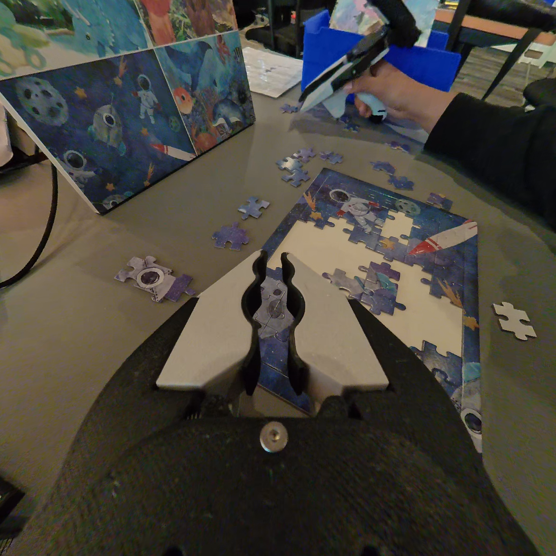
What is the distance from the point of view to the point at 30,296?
19.0 cm

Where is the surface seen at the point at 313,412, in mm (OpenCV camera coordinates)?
(25, 93, 161)

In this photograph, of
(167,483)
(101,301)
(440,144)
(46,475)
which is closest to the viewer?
(167,483)

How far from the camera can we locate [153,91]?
25.7 centimetres

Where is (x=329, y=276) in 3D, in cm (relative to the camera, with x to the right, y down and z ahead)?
(5.1, -0.1, 23.1)

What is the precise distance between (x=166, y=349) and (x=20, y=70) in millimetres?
261

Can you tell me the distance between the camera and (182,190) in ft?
0.93

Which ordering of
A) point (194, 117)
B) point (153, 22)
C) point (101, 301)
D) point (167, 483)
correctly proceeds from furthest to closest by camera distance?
point (194, 117), point (153, 22), point (101, 301), point (167, 483)

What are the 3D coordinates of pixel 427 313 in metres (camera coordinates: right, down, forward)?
(0.139, 0.033, 0.217)

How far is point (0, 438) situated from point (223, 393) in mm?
177

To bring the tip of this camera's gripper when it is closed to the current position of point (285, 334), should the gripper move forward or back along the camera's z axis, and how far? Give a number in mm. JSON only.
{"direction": "forward", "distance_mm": 40}

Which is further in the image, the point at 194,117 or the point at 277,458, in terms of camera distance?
the point at 194,117

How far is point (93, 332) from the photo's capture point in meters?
0.18

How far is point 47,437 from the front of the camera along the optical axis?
0.14 meters

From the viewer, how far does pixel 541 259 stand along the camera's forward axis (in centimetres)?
27.4

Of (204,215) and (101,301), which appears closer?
(101,301)

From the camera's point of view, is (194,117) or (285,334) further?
(194,117)

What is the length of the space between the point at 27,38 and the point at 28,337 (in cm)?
22.4

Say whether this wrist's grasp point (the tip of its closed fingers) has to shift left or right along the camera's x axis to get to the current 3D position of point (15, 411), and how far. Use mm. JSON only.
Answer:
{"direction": "left", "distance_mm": 165}

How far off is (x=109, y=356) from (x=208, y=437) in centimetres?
16.3

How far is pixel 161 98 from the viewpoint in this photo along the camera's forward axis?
10.48 inches

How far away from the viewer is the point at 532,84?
4.900 feet

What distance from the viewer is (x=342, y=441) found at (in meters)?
0.05

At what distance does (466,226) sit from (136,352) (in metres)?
0.37

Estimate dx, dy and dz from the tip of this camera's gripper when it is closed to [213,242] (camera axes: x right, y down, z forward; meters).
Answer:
(-0.067, -0.023, 0.091)

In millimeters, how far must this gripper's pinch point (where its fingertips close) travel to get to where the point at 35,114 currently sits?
231

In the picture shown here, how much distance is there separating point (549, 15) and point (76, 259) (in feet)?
6.13
